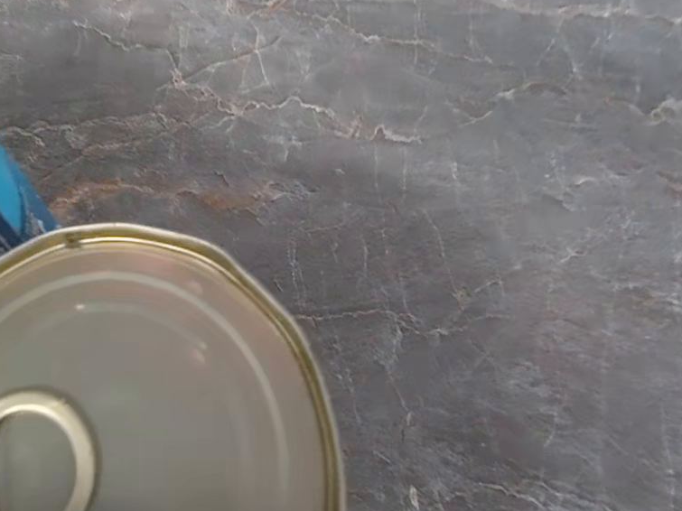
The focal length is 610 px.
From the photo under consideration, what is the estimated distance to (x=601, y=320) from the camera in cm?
22.3

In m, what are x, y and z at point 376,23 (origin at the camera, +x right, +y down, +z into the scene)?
(0.011, -0.088, 0.257)

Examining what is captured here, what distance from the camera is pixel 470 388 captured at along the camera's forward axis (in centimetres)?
21.0

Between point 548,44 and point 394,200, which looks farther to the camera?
point 548,44

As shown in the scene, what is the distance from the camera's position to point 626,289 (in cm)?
22.8

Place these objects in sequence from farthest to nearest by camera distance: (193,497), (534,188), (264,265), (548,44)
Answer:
(548,44), (534,188), (264,265), (193,497)

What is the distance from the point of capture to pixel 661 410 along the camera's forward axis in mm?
216

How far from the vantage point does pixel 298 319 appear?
0.690 ft

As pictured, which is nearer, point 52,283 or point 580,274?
point 52,283

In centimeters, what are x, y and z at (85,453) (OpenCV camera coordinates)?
(-3.9, 2.9, 8.8)

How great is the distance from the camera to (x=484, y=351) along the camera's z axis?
0.21 metres

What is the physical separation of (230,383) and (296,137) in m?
0.15

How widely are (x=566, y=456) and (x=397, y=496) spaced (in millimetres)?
50

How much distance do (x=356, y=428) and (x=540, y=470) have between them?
0.05 m

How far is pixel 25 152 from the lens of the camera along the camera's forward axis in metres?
0.22

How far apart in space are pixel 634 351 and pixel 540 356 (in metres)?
0.03

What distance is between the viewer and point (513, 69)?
255 millimetres

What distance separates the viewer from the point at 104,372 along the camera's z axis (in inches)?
3.68

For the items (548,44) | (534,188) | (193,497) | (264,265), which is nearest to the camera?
(193,497)

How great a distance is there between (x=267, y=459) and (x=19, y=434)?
0.04 m

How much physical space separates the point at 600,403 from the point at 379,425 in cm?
6.4

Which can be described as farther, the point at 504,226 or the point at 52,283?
the point at 504,226

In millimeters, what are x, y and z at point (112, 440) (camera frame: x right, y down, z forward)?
(-36, 27, 90)
